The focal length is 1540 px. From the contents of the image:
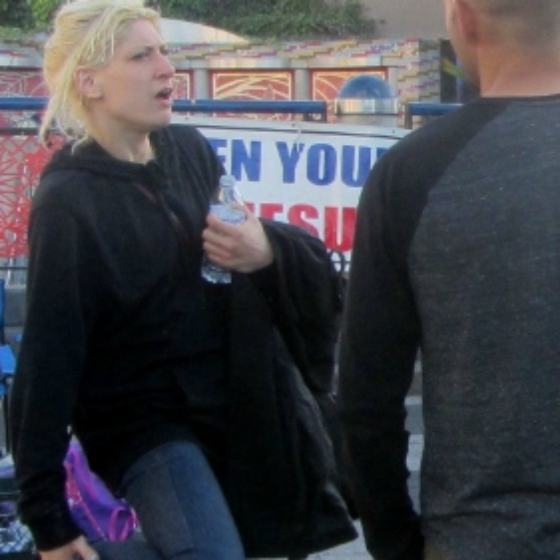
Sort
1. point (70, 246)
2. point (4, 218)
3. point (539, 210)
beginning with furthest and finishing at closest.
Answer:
point (4, 218) > point (70, 246) > point (539, 210)

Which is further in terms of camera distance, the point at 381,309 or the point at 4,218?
the point at 4,218

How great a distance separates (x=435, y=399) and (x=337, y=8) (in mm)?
26962

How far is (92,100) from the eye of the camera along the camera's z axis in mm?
3415

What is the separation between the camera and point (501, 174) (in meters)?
2.30

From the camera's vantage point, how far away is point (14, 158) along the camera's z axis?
31.0ft

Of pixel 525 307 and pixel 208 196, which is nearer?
pixel 525 307

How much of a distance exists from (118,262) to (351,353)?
91cm

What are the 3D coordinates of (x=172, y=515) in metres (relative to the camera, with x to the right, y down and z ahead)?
(-0.22, 0.48, 3.18)

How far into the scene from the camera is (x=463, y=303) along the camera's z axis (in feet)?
7.63

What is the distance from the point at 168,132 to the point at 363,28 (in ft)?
82.3

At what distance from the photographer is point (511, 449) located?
2.33m

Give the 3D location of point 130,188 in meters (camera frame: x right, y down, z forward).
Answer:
(-0.32, -0.20, 3.33)

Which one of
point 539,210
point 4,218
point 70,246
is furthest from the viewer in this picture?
point 4,218

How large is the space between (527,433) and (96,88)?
1483 millimetres

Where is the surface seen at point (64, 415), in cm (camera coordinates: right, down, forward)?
(-44, 28, 315)

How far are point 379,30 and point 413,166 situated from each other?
26.4m

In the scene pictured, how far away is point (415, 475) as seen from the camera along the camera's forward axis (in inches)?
279

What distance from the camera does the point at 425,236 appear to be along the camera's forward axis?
2318mm

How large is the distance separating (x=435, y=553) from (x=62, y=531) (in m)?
1.01

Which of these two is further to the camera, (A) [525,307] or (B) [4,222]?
(B) [4,222]

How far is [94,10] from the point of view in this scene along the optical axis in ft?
11.4

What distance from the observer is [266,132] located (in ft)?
25.9
